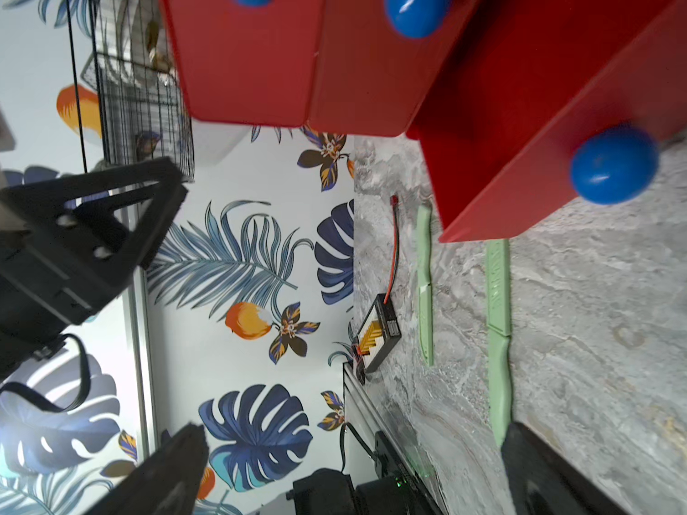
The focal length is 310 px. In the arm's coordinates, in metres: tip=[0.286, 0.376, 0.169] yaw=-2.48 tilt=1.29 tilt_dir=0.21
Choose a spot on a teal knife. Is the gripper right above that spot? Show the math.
Teal knife: pixel (422, 224)
Spot straight below the gripper: (681, 382)
Error right in the image: about -0.215 m
Error up in the image: about 0.088 m
Image right, in the arm's axes = (cos(yaw), sin(yaw)) = (cos(-2.48), sin(-2.48)) = (-0.789, -0.614)
Image up, in the arm's axes = (-sin(yaw), cos(yaw)) = (0.614, -0.789)
Move = error right * image right + error up * image up = -0.215 * (-0.789, -0.614) + 0.088 * (0.614, -0.789) = (0.224, 0.063) m
Goal = tip + move = (0.286, 0.376) + (0.224, 0.063) = (0.510, 0.439) m
Length of the move = sqrt(0.224^2 + 0.063^2) = 0.233 m
Lined up (within 0.02 m)? 0.233 >= 0.02, so no
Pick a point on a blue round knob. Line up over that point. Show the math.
Blue round knob: pixel (614, 166)
Spot straight below the gripper: (681, 382)
Error right in the image: about 0.002 m
Error up in the image: about 0.089 m
Image right, in the arm's axes = (cos(yaw), sin(yaw)) = (cos(-2.48), sin(-2.48)) = (-0.789, -0.614)
Image up, in the arm's axes = (-sin(yaw), cos(yaw)) = (0.614, -0.789)
Move = error right * image right + error up * image up = 0.002 * (-0.789, -0.614) + 0.089 * (0.614, -0.789) = (0.053, -0.071) m
Goal = tip + move = (0.286, 0.376) + (0.053, -0.071) = (0.339, 0.305) m
Length of the move = sqrt(0.053^2 + (-0.071)^2) = 0.089 m
Already lined up (within 0.02 m)? 0.089 >= 0.02, so no
